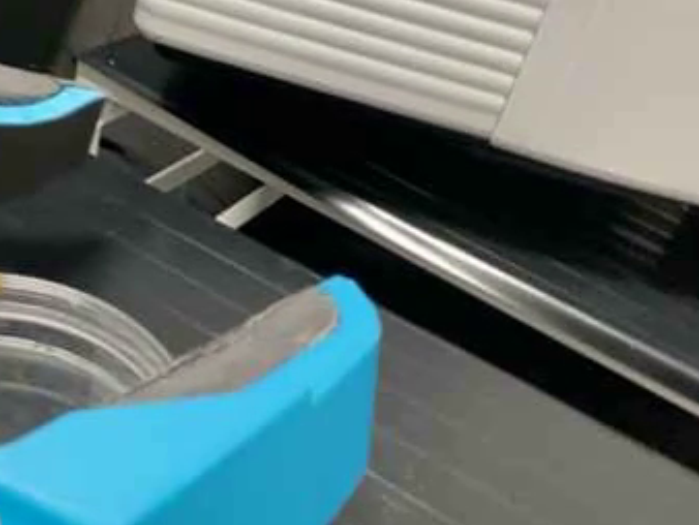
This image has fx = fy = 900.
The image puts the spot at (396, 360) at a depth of 0.264 meters.
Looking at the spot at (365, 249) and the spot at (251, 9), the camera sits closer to the spot at (251, 9).
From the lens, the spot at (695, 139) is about 0.288 meters away.
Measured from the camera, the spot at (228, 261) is 0.278 meters away.
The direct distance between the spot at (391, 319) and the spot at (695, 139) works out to 0.109 meters.
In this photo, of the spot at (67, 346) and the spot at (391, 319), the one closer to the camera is the spot at (67, 346).
